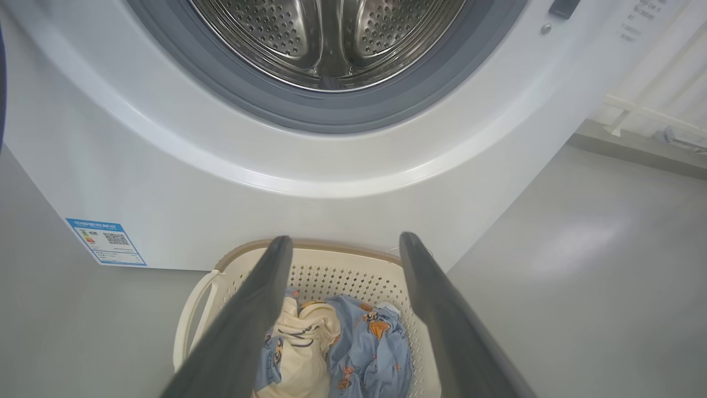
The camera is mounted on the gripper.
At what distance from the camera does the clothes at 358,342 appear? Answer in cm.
36.1 centimetres

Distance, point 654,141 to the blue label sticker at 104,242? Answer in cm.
239.3 centimetres

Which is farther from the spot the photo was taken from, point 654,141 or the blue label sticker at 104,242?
point 654,141

